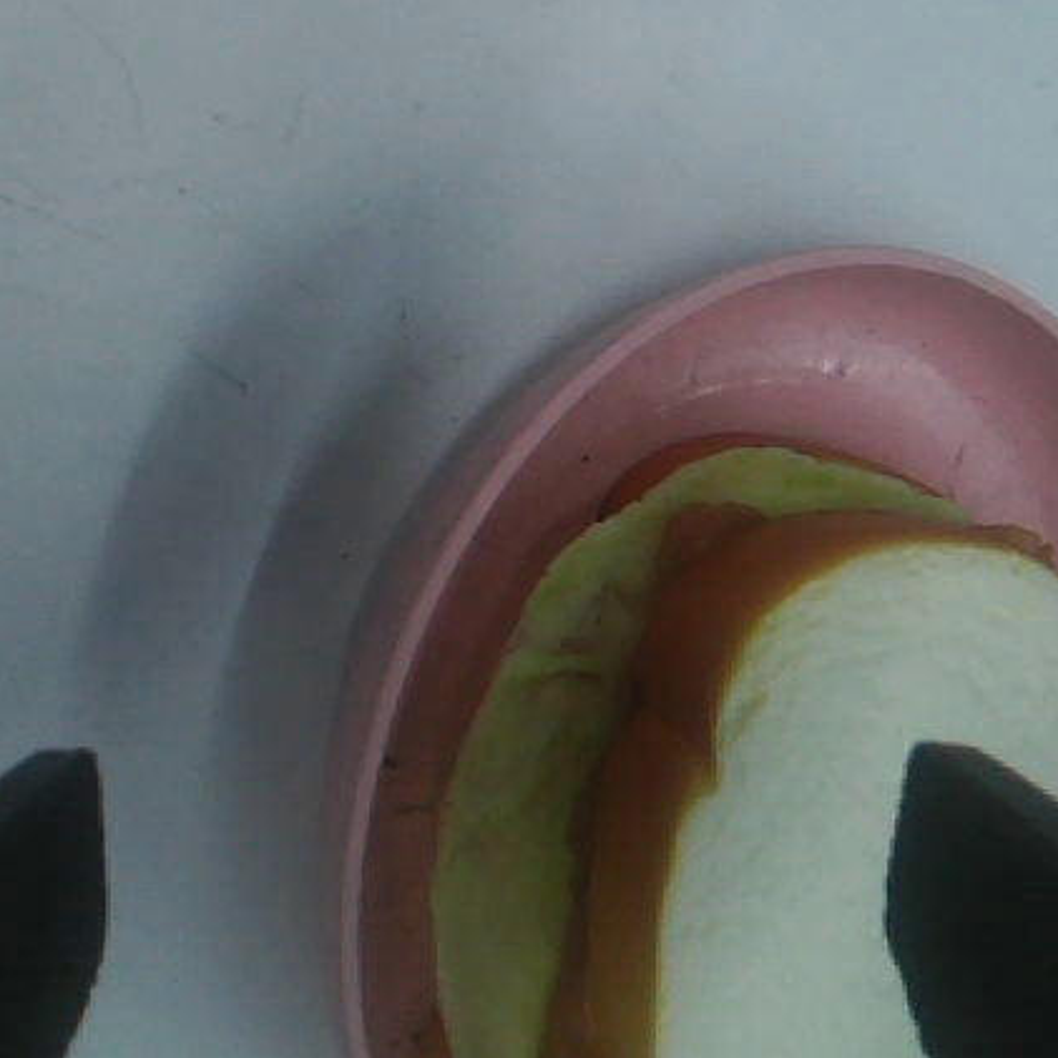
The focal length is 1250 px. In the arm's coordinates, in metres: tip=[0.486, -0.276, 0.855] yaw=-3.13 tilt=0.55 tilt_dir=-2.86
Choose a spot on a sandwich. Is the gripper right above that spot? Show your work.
Sandwich: at (802, 838)
Spot straight below the gripper: (174, 583)
Offset right in the picture ≈ 0.086 m
Offset up in the picture ≈ -0.042 m
Picture right, in the arm's axes = (cos(yaw), sin(yaw)) = (cos(-3.13), sin(-3.13)) = (-1.000, -0.012)
Picture up, in the arm's axes = (-sin(yaw), cos(yaw)) = (0.012, -1.000)
Move = offset right × picture right + offset up × picture up = 0.086 × (-1.000, -0.012) + (-0.042) × (0.012, -1.000) = (-0.087, 0.041) m
Goal = tip + move = (0.486, -0.276) + (-0.087, 0.041) = (0.399, -0.235) m
Distance to move = √((-0.087)² + 0.041²) = 0.096 m
Lined up (within 0.02 m)? 0.096 ≥ 0.02, so no
